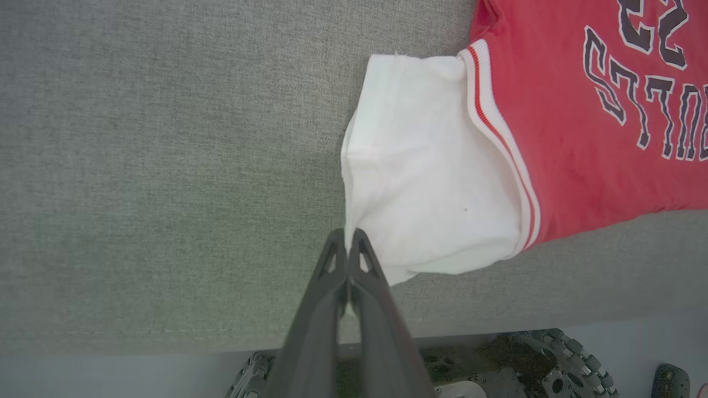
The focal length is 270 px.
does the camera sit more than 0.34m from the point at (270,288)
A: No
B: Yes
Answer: A
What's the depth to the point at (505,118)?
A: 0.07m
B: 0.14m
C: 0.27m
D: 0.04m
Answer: B
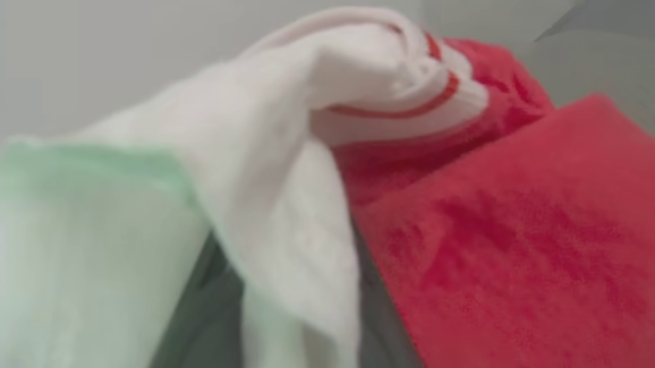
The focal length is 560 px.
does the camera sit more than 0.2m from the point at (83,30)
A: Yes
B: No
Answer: A
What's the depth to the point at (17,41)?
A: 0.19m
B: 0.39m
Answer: B
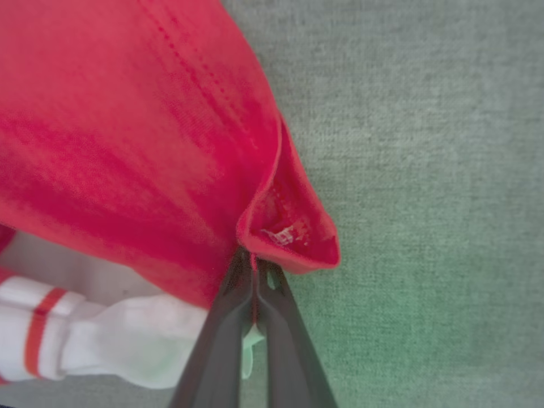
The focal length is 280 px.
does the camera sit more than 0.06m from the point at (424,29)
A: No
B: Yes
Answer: B
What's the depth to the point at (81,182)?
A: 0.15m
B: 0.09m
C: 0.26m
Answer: B
